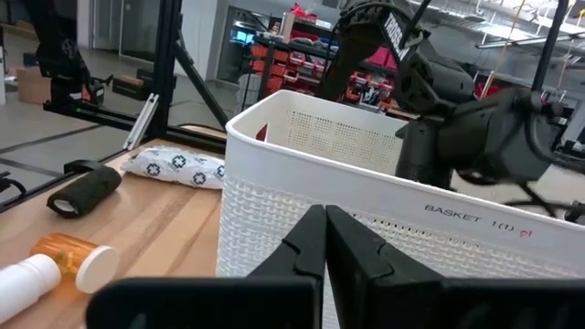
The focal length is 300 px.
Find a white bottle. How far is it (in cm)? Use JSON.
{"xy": [29, 278], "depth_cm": 25.3}
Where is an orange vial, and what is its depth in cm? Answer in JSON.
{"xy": [86, 260], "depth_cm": 27.6}
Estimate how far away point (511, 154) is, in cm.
23.6
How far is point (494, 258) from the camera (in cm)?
15.4
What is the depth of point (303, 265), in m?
0.06
